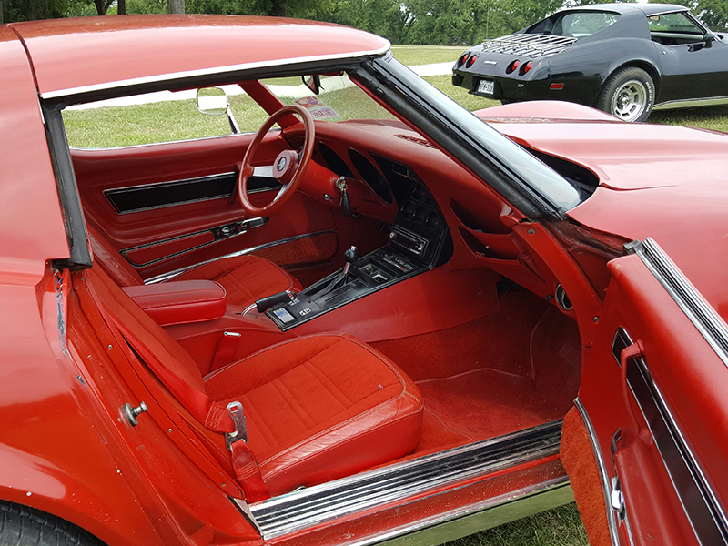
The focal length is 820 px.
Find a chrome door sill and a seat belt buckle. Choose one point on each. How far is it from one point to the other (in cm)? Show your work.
Chrome door sill: pixel (403, 480), depth ≈ 161.7 cm
Seat belt buckle: pixel (237, 423), depth ≈ 150.5 cm
Offset in the image plane ≈ 33.9 cm
Depth offset = 161.7 - 150.5 = 11.2 cm
Straight-line distance = √(offset in the image plane² + depth offset²) = √(33.9² + 11.2²) = 35.7 cm
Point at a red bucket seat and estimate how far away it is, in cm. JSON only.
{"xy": [288, 398], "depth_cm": 181.5}
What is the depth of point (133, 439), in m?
1.32
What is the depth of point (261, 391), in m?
1.86
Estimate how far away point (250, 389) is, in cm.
189.3
